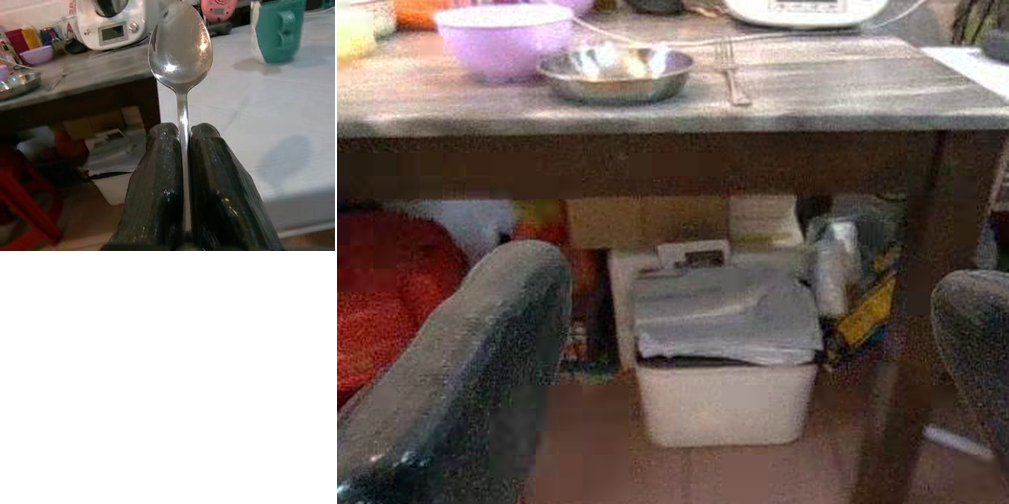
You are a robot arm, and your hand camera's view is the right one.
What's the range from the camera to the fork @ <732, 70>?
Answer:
0.664 m
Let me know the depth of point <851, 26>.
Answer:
0.864 m
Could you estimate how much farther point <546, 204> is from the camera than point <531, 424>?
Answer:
1.097 m
